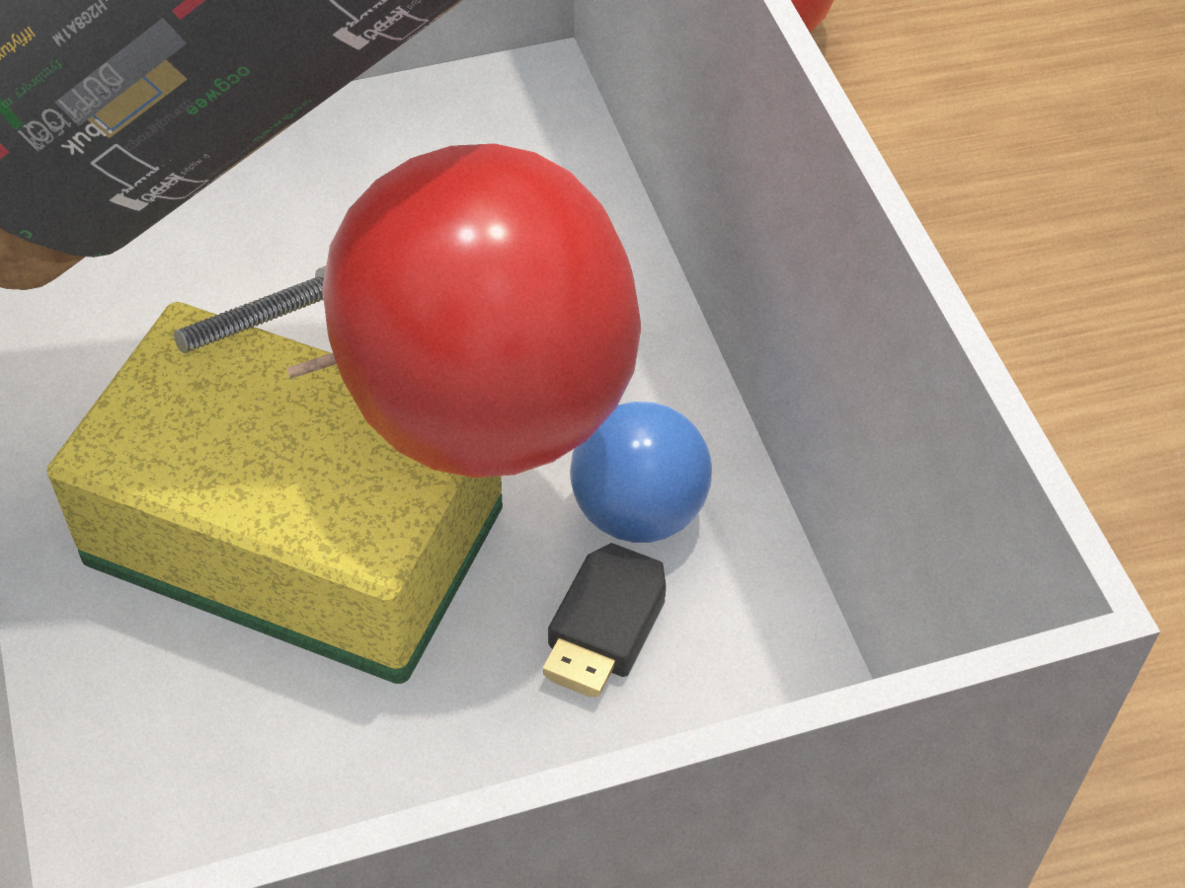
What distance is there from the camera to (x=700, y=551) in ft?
1.408

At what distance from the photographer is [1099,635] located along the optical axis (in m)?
0.280

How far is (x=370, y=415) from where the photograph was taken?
0.364 m

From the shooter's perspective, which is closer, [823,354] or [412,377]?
[412,377]

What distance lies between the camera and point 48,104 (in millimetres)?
329

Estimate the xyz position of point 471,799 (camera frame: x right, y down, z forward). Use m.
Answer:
(-0.018, 0.052, 0.262)

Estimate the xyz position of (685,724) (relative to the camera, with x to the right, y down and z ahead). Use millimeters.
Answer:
(21, 63, 401)

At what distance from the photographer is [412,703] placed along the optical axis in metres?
0.403

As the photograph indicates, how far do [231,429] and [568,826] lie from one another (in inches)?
6.46

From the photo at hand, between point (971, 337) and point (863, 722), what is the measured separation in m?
0.080

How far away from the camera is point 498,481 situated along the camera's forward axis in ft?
1.388

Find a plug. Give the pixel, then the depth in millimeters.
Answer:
(604, 619), 407 millimeters

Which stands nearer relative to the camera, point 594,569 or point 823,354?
point 823,354

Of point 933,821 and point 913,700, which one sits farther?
point 933,821

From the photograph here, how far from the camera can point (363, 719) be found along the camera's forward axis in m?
0.401

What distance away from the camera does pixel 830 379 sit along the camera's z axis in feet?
1.272

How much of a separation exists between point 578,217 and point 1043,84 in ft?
0.777

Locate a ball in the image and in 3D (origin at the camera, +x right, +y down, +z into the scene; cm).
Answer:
(642, 473), at (1.1, 0.7, 40.6)

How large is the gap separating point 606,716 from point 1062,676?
0.141 meters
